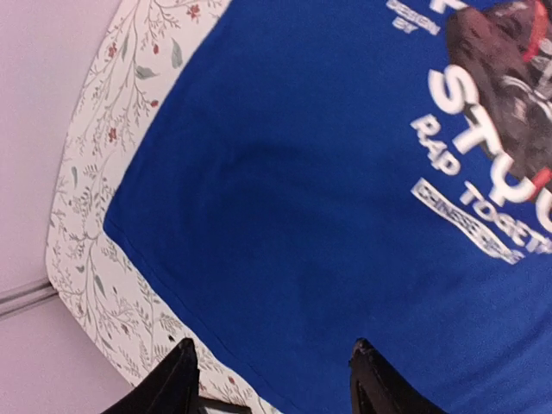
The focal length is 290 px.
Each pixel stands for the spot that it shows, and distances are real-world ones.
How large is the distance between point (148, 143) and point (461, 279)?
0.264m

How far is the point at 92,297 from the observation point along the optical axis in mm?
317

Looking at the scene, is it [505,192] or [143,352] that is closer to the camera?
[505,192]

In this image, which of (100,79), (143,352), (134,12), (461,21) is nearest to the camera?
(461,21)

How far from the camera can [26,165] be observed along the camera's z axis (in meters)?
0.265

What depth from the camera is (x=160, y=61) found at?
0.738 feet

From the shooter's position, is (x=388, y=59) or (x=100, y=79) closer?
(x=388, y=59)

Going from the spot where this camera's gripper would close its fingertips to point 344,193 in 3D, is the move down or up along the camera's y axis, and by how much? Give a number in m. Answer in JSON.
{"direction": "up", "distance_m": 0.058}

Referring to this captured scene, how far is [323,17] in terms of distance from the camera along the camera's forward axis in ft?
0.554

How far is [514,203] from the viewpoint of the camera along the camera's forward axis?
0.460 ft

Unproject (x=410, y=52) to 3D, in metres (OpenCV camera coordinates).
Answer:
(0.084, -0.093, 0.153)

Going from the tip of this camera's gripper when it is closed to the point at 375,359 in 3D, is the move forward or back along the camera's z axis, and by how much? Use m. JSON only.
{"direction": "back", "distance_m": 0.017}

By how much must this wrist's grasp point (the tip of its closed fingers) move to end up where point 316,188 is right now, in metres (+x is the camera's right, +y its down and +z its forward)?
(0.028, -0.062, 0.096)

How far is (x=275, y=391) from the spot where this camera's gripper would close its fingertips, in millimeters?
177

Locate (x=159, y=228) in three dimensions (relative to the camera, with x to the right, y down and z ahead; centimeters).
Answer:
(-10.0, 2.3, 24.7)

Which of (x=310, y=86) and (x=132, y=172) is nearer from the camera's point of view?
(x=310, y=86)

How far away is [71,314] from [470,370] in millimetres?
551

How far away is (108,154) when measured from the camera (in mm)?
265

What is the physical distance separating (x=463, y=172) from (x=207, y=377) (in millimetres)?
286

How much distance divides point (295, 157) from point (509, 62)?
0.158 m

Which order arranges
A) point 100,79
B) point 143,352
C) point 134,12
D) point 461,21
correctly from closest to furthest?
point 461,21, point 134,12, point 100,79, point 143,352

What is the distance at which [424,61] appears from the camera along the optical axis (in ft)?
0.493

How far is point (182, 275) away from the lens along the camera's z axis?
0.245 m

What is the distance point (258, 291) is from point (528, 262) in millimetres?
196

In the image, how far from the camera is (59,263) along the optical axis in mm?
346

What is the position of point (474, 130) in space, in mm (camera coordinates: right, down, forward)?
(121, -43, 145)

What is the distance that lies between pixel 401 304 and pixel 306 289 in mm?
67
